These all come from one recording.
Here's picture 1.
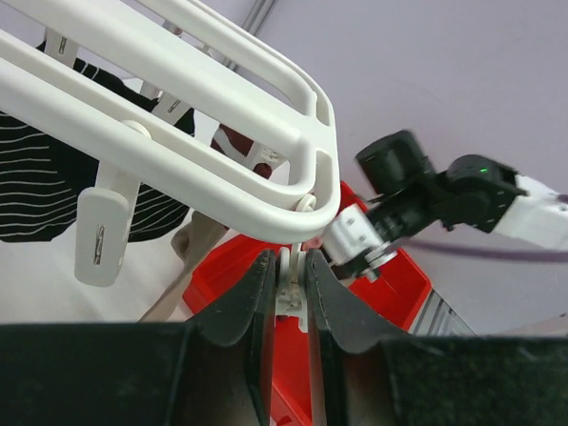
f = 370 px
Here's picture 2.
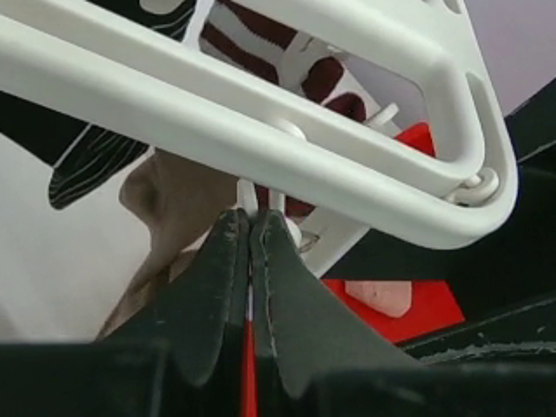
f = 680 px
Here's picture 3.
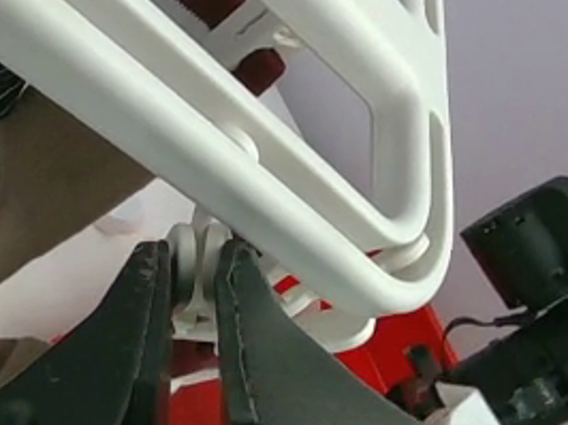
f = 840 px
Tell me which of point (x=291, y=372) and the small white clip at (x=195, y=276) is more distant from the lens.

the small white clip at (x=195, y=276)

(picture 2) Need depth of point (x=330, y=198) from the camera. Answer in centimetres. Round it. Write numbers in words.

fourteen centimetres

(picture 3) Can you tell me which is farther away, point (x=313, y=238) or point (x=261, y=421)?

point (x=313, y=238)

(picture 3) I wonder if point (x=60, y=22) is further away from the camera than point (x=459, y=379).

no

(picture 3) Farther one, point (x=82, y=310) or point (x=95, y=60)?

point (x=82, y=310)

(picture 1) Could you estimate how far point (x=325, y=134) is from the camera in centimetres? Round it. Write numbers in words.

seventeen centimetres

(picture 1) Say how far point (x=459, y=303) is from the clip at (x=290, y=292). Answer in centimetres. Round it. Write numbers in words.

eighty-five centimetres

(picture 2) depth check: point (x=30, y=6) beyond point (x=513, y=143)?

no

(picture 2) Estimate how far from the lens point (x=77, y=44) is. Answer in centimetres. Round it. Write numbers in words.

twelve centimetres

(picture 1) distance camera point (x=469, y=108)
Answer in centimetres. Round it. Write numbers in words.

seventy centimetres

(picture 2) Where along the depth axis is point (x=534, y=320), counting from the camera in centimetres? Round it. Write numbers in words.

eighteen centimetres

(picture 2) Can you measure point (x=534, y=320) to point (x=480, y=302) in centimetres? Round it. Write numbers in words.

five centimetres

